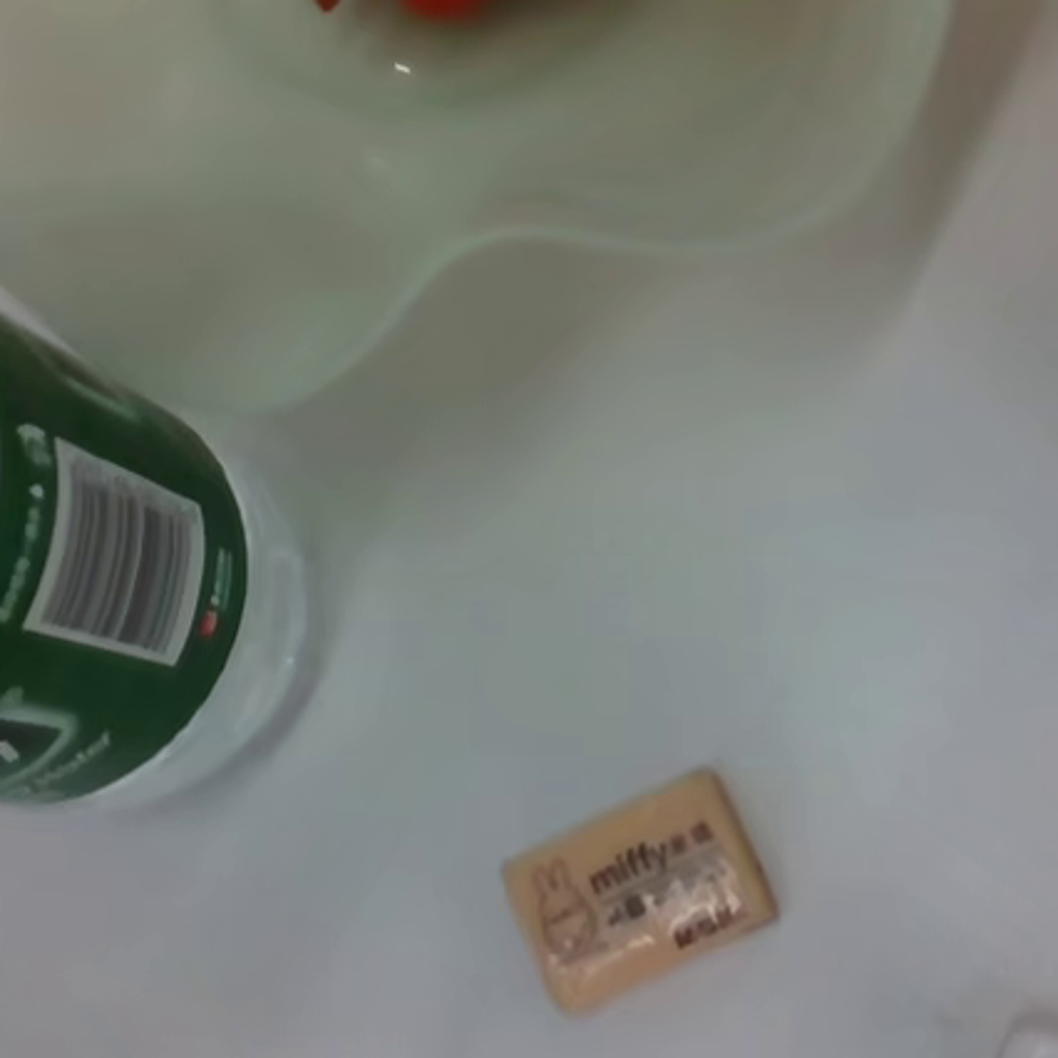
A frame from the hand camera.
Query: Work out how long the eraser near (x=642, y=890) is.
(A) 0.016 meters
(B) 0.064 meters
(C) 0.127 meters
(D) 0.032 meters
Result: D
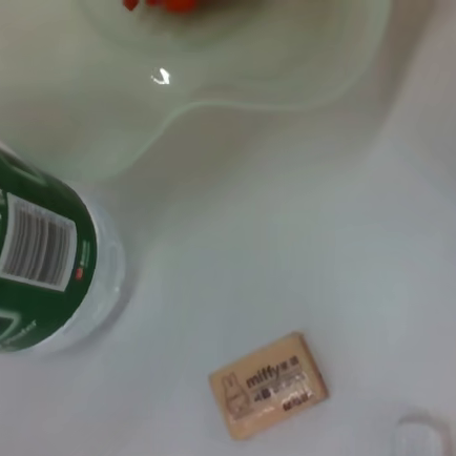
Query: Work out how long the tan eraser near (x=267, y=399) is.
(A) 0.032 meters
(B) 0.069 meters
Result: A
